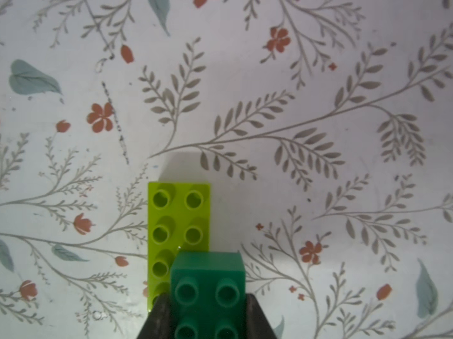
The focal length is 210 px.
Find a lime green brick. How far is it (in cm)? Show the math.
Location: (179, 202)
Edges: (148, 246), (208, 246)
Size in pixels = 208 - 148 = 60 px
True size ≈ 3.0 cm
Distance = focal length × true size / size in pixels = 210 × 3.0 / 60 = 10.5 cm
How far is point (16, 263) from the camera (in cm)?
13.3
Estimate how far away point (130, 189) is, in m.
0.127
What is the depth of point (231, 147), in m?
0.124
